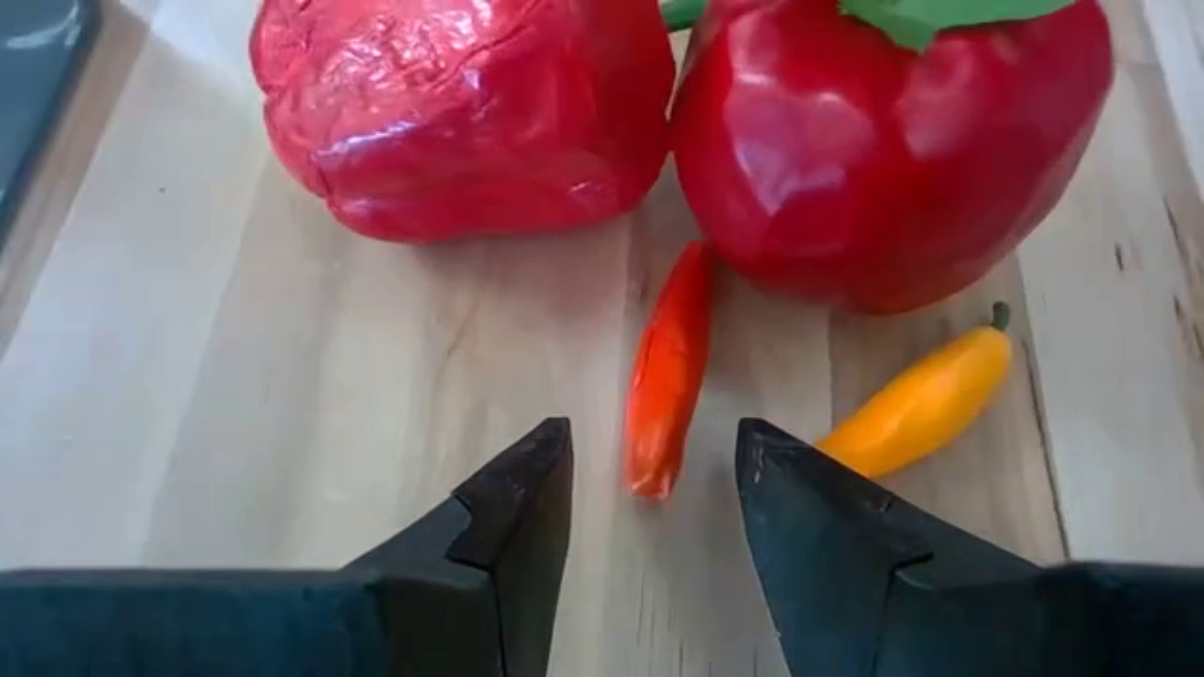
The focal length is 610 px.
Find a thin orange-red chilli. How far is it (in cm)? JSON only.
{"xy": [674, 345], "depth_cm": 11.9}
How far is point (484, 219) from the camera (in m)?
0.115
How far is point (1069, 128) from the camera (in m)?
0.081
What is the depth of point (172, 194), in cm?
14.4
